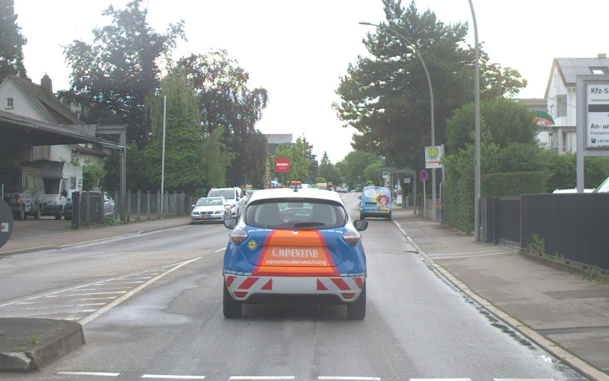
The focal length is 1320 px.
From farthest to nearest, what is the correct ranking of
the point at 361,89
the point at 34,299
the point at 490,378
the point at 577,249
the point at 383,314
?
1. the point at 361,89
2. the point at 577,249
3. the point at 34,299
4. the point at 383,314
5. the point at 490,378

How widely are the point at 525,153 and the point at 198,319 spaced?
29516 millimetres

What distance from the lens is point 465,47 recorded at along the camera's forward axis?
7411 cm

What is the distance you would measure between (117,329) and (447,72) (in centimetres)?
6008

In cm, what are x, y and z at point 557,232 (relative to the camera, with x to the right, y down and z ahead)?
(507, 83, 2649)

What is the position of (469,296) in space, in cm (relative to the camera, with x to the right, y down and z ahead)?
(261, 166, 2084)

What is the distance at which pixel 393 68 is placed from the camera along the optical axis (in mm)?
74715

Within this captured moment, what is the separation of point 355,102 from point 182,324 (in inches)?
2511

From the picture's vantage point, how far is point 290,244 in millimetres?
14845

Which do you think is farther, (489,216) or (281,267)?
(489,216)

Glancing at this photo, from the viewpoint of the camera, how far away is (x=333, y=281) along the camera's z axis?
1473cm

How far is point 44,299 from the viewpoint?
62.0 feet

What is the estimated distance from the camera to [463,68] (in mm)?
78478

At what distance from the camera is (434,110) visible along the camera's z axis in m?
78.0

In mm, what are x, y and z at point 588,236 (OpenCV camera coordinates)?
(4974, 806, 23157)

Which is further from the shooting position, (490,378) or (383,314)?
(383,314)

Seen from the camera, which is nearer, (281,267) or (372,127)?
(281,267)

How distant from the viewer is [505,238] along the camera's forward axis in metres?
37.8

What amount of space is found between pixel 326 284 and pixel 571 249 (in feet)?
36.6

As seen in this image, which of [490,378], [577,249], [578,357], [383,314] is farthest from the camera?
[577,249]

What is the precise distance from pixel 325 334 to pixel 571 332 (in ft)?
8.83

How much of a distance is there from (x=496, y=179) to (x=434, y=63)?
2940 centimetres

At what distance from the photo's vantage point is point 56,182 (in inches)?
2483
